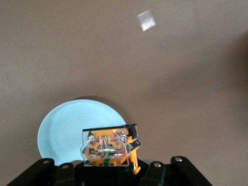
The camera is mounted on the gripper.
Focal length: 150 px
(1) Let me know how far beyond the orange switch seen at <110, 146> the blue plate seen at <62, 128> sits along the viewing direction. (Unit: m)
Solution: 0.198 meters
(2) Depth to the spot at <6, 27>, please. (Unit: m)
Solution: 0.262 meters
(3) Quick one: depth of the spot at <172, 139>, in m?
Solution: 0.342 meters
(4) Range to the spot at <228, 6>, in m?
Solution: 0.284 meters
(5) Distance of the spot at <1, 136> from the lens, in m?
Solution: 0.306 meters
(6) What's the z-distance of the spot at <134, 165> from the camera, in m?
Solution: 0.104 meters
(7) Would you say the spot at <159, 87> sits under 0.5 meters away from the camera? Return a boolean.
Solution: true
